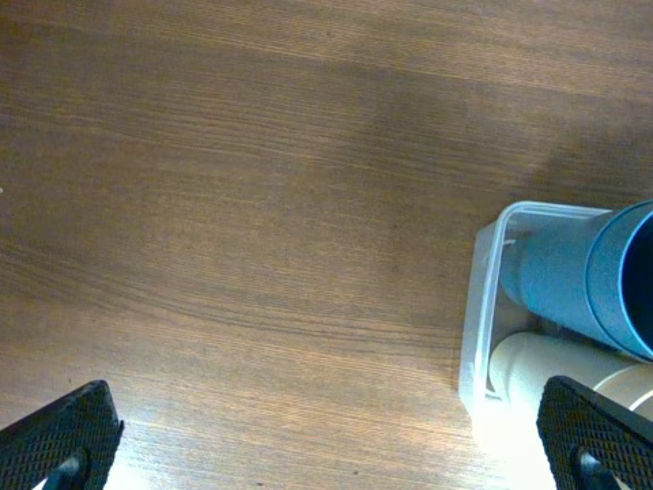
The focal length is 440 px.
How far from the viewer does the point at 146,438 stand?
1.381ft

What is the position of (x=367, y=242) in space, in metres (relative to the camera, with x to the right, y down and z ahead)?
(0.039, -0.002, 0.419)

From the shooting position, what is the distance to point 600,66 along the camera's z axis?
41.7 cm

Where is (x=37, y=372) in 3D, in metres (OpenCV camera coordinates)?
(-0.281, 0.124, 0.430)

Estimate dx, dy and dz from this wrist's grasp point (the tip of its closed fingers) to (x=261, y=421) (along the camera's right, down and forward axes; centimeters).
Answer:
(-6.1, 13.2, 32.0)

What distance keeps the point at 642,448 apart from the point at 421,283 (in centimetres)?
35.2

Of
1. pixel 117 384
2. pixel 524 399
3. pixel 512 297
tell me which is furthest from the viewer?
pixel 117 384

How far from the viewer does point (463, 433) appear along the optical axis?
40.5 cm

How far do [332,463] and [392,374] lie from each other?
0.100 metres

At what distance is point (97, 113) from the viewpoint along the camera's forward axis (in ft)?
1.449

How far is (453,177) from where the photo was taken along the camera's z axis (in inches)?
16.48

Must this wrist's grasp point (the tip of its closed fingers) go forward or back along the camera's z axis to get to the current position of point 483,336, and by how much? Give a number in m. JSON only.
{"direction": "forward", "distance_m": 0.242}

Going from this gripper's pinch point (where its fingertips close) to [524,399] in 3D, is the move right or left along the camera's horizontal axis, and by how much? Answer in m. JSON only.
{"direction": "right", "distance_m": 0.140}

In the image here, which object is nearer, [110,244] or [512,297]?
[512,297]

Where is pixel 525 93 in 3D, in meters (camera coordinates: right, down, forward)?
(0.192, -0.146, 0.420)

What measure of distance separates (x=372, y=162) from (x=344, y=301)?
135 mm

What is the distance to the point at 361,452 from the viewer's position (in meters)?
0.409

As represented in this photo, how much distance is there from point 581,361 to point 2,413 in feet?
1.677

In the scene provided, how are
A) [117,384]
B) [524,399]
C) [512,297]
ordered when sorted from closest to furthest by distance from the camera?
[524,399]
[512,297]
[117,384]

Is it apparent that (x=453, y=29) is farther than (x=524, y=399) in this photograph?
Yes

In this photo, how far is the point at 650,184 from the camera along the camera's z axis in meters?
0.408

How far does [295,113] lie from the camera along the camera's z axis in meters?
0.431

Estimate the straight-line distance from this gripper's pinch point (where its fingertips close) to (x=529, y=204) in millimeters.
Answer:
276

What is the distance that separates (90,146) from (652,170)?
544 millimetres

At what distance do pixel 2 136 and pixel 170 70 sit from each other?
184 millimetres

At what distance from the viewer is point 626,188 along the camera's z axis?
0.409m
